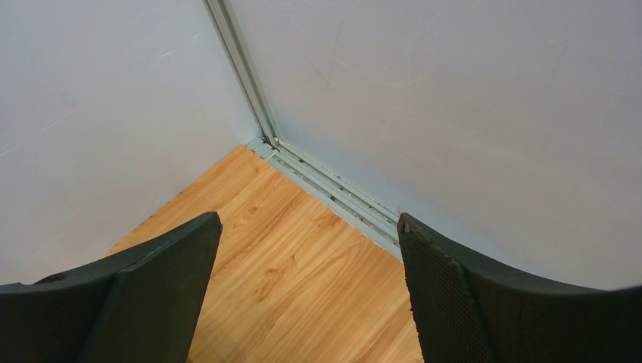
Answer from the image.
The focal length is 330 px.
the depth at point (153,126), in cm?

53.3 centimeters, roughly.

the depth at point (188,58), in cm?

52.0 centimeters, roughly.

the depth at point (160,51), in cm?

48.4 centimeters, roughly.

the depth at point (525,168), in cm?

30.9 centimeters, roughly.

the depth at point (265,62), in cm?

54.0 centimeters, roughly.

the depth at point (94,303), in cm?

7.0 centimeters, roughly.

